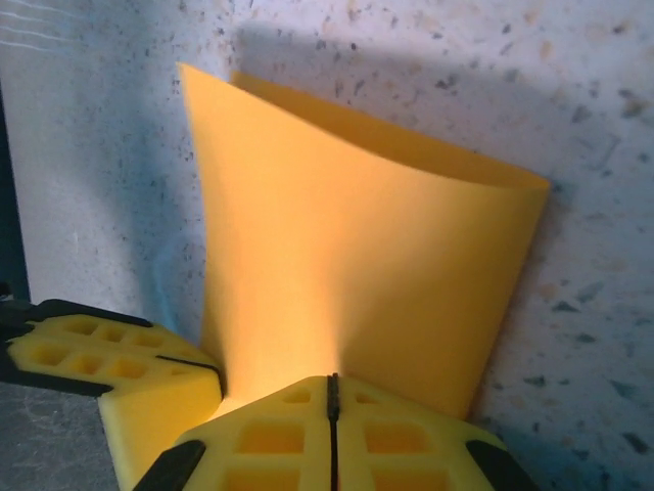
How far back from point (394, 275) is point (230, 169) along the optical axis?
Approximately 39 mm.
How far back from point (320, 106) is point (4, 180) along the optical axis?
Approximately 443 mm.
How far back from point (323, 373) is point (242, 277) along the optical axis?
Approximately 23 mm.
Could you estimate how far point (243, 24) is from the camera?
Approximately 108 mm.
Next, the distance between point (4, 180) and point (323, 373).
Approximately 625 mm.
